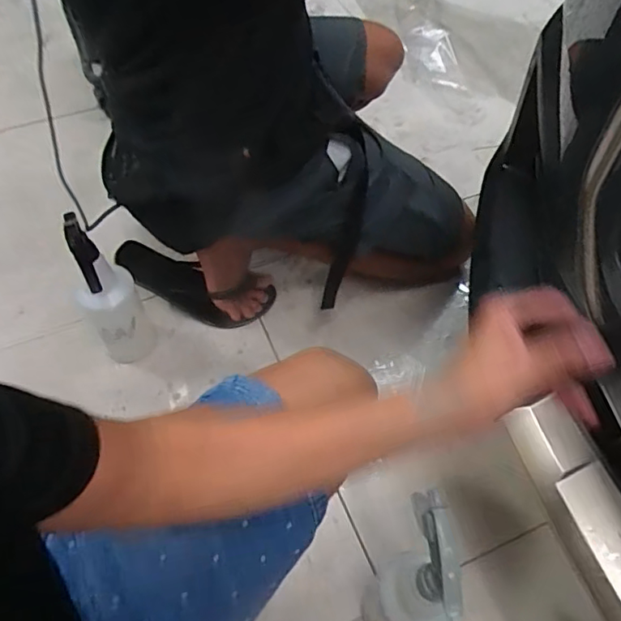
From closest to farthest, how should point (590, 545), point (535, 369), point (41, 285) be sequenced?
point (535, 369) < point (590, 545) < point (41, 285)

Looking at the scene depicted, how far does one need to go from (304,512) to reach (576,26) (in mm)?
529

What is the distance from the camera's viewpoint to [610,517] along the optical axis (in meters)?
0.474

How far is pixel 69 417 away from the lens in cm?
31.7

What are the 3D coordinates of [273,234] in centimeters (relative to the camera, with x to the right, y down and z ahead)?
(-5.6, -11.4, 81.3)

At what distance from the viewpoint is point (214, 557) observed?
1.462 feet

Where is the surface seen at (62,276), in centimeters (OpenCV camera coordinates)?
(-51.2, -7.1, 110.9)

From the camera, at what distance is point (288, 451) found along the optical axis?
14.88 inches

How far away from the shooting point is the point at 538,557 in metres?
0.739

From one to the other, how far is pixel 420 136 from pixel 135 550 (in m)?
1.129

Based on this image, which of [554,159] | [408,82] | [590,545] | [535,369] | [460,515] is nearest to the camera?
[535,369]

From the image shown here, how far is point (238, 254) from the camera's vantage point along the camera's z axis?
867 millimetres

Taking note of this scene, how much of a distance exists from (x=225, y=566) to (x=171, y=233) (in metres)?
0.487

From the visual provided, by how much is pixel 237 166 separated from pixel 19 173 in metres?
0.811

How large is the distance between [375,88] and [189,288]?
1.709 feet

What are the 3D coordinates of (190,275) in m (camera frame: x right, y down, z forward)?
(-0.216, -0.063, 0.967)

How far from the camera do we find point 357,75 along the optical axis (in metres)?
1.005

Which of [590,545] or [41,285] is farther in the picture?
[41,285]

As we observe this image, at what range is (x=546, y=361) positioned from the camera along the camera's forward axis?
1.188ft

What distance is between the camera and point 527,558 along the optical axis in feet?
2.439

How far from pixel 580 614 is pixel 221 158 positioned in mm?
756

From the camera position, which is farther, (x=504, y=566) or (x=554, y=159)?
(x=504, y=566)

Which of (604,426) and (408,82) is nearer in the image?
(604,426)
